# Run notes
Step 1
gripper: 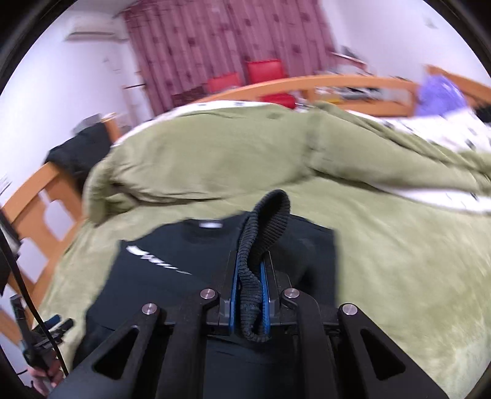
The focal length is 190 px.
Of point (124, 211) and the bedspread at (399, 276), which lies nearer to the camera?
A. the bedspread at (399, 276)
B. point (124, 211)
A. the bedspread at (399, 276)
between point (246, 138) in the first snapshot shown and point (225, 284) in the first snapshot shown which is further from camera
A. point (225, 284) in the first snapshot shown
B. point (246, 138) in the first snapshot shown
B. point (246, 138) in the first snapshot shown
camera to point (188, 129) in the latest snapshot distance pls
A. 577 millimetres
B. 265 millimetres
A. 577 millimetres
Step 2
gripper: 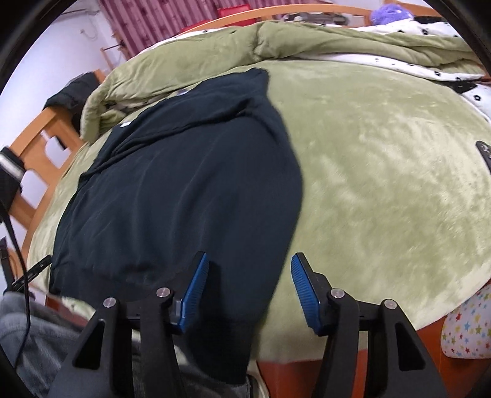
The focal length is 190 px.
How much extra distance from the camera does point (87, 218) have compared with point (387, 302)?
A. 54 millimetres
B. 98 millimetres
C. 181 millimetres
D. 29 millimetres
C. 181 millimetres
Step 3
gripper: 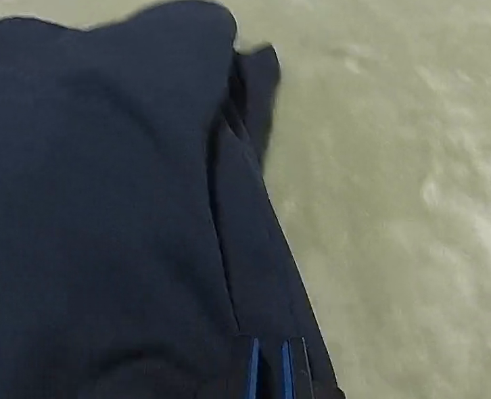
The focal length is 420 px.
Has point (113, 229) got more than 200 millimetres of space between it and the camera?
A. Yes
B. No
B. No
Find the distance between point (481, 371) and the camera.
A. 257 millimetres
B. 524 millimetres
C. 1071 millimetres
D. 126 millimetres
D. 126 millimetres
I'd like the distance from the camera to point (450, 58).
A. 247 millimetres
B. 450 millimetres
A. 247 millimetres
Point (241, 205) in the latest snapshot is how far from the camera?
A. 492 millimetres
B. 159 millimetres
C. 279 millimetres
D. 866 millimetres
B. 159 millimetres
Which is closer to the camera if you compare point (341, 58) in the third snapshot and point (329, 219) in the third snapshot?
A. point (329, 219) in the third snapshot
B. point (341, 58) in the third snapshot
A. point (329, 219) in the third snapshot
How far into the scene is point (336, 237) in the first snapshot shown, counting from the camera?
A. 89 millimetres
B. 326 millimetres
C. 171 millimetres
B. 326 millimetres
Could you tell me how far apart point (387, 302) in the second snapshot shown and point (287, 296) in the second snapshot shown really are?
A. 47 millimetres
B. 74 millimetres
B. 74 millimetres
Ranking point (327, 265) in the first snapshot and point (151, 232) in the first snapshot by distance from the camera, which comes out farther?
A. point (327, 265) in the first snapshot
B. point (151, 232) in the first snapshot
B. point (151, 232) in the first snapshot
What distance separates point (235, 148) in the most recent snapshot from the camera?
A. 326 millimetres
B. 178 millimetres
B. 178 millimetres
